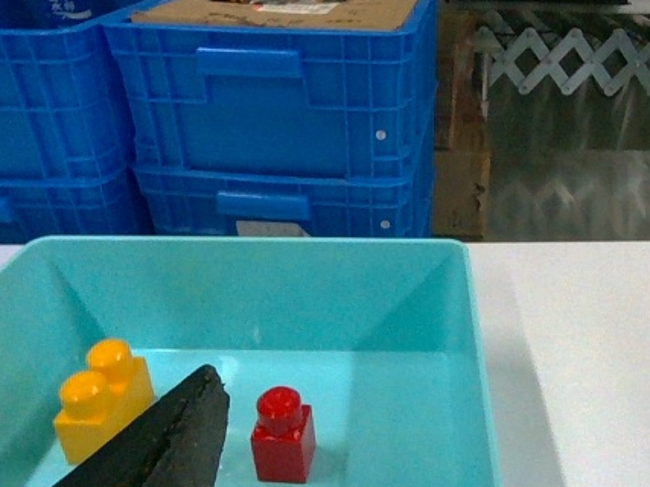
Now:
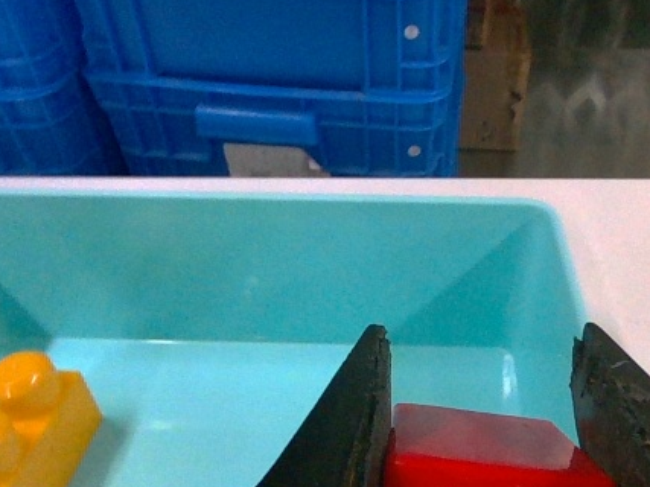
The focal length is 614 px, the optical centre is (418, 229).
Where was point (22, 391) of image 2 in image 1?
[111, 363]
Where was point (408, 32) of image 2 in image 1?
[378, 135]
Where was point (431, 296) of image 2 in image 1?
[386, 312]
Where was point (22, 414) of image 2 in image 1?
[110, 378]
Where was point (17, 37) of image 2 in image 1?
[89, 140]
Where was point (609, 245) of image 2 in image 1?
[527, 288]
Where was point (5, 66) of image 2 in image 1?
[77, 162]
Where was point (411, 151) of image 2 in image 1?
[383, 224]
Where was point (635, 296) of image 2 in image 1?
[542, 321]
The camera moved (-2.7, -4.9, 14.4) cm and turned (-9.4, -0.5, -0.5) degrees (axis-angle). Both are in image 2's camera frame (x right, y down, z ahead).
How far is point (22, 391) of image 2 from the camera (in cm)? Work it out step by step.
Same point in image 1: (111, 363)
Lens distortion: small
Corrected for the turn = (111, 363) rotated by (9.4, 0.5, 0.5) degrees = (123, 257)
Parallax in y = 257 - 391 = -134 px
Pixels from centre = 257 - 229 = 28 px
Depth = (focal length * move down - pixels from centre * move ahead) / parallax = (614 * (-4.9) - 28 * 14.4) / (-134) = (-3008.6 - 403.2) / (-134) = -3411.8 / (-134) = 25.5 cm
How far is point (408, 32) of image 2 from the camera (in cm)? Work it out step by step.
Same point in image 1: (378, 135)
Lens distortion: small
Corrected for the turn = (378, 135) rotated by (9.4, 0.5, 0.5) degrees = (383, 28)
Parallax in x = 383 - 408 = -25 px
Pixels from centre = 383 - 418 = -35 px
Depth = (focal length * move right - pixels from centre * move ahead) / parallax = (614 * (-2.7) - (-35) * 14.4) / (-25) = (-1657.8 - (-504)) / (-25) = -1153.8 / (-25) = 46.2 cm
